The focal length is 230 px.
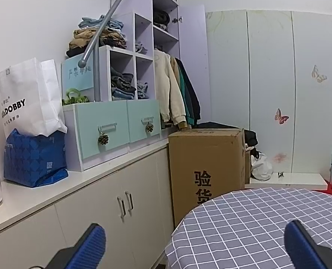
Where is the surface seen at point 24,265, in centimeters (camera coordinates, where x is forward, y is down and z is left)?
(51.8, 37.5, 45.0)

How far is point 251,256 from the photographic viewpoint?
0.405 m

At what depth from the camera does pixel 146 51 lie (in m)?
1.551

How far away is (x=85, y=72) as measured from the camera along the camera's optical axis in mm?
1177

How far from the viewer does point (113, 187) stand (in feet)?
3.234

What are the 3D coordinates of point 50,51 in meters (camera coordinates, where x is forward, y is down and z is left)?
(1.159, -0.492, 0.674)

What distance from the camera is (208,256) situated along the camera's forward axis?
16.93 inches

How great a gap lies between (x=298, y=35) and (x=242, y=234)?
184.3cm

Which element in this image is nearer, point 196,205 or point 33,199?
point 33,199

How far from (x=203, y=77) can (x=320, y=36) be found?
3.687 ft

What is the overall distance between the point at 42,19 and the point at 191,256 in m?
1.372

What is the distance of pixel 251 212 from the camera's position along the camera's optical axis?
60.4 centimetres

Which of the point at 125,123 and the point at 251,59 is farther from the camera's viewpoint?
the point at 251,59

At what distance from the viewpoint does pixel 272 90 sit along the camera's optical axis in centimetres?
178.5

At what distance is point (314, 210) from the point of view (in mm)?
545

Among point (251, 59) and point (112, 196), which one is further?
point (251, 59)

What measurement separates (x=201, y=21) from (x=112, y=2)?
0.794 m
